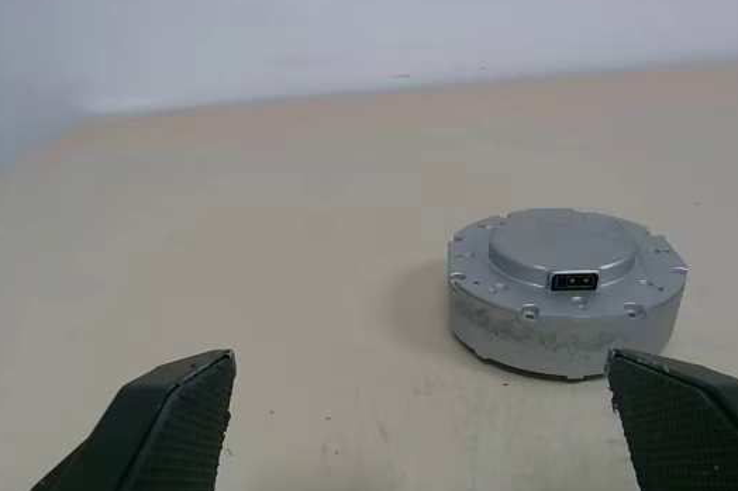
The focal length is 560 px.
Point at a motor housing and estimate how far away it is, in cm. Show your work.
Pixel: (547, 341)
Endpoints: (448, 275), (677, 310)
Apparent size = sqrt((677 - 448)^2 + (310 - 275)^2) = 232 px
Actual size ≈ 7.7 cm
Depth = focal length * actual size / apparent size = 560 * 7.7 / 232 = 18.6 cm
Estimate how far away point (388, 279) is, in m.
0.250
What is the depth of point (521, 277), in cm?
18.6
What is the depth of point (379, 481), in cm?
15.7
